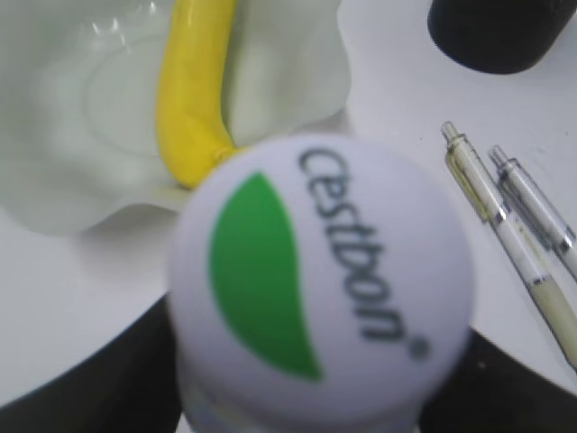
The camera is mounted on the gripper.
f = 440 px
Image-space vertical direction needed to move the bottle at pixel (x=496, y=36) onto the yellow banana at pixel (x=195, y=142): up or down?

Down.

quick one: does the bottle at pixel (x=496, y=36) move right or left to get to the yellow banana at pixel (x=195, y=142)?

Left.

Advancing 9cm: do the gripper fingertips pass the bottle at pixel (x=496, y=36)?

No.

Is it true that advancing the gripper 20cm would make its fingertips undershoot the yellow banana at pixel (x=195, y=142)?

No.

